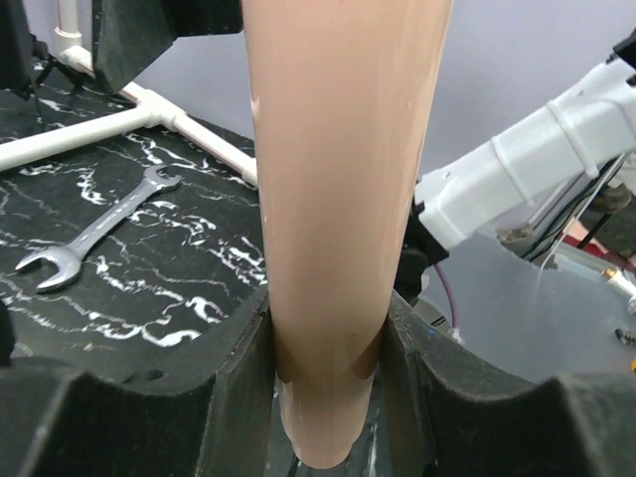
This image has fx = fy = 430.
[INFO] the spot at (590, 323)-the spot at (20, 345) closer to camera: The spot at (20, 345).
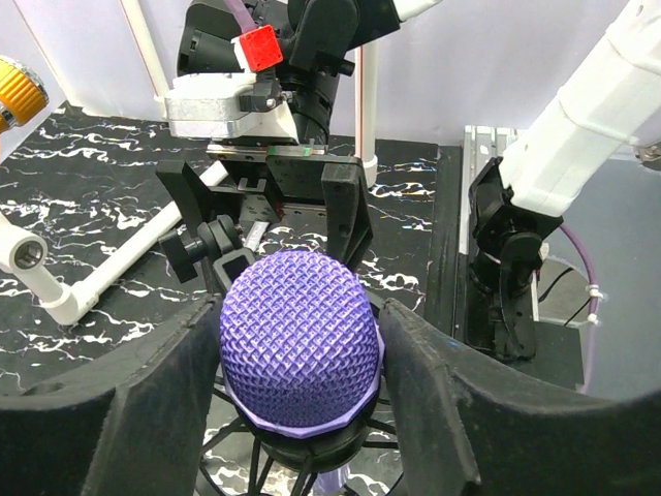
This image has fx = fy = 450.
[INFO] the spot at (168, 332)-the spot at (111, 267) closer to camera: The spot at (168, 332).
